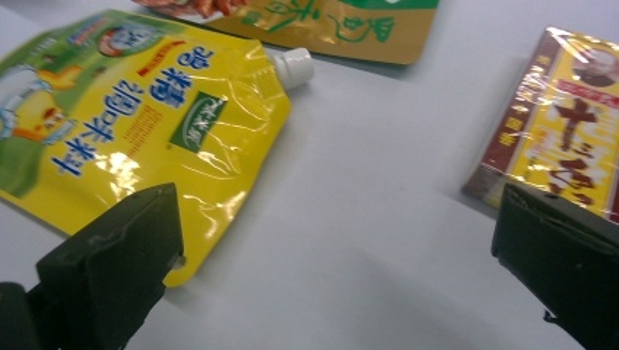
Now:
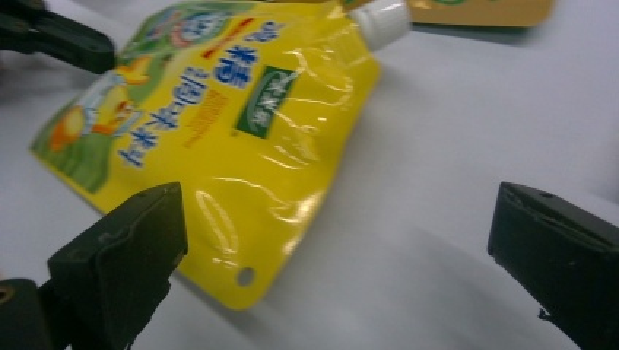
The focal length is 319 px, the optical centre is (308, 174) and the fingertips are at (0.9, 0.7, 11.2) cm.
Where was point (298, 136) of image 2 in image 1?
[225, 153]
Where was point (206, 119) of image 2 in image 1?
[142, 132]
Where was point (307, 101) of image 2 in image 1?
[234, 126]
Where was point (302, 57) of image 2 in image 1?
[230, 88]
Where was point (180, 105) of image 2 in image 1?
[112, 115]
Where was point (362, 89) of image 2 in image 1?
[278, 119]
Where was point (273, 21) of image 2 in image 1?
[203, 47]
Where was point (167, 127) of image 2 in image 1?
[103, 139]
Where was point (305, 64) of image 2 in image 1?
[233, 95]
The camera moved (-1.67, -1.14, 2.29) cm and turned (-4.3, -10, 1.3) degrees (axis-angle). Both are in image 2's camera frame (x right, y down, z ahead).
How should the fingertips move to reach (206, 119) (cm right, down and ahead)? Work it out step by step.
Same point in image 1: (142, 132)
Lens distortion: too large to triangulate
Depth ≈ 15.1 cm
Right of the camera = (x - centre x) · depth / focal length = (206 - 308) · 15.1 / 319 = -4.8 cm
Down from the camera = (y - centre y) · depth / focal length = (119 - 174) · 15.1 / 319 = -2.6 cm
From the fingertips = (right, down, depth) - fingertips = (-4.8, -2.6, 15.1) - (0.9, 0.7, 11.2) = (-5.7, -3.3, 3.9) cm
Between the fingers? no
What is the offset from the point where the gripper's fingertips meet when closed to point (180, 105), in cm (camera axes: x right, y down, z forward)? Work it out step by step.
Same point in image 1: (112, 115)
Lens distortion: too large to triangulate
Depth ≈ 15.7 cm
Right of the camera = (x - centre x) · depth / focal length = (180 - 308) · 15.7 / 319 = -6.3 cm
Down from the camera = (y - centre y) · depth / focal length = (105 - 174) · 15.7 / 319 = -3.4 cm
From the fingertips = (right, down, depth) - fingertips = (-6.3, -3.4, 15.7) - (0.9, 0.7, 11.2) = (-7.2, -4.1, 4.5) cm
Between the fingers? no
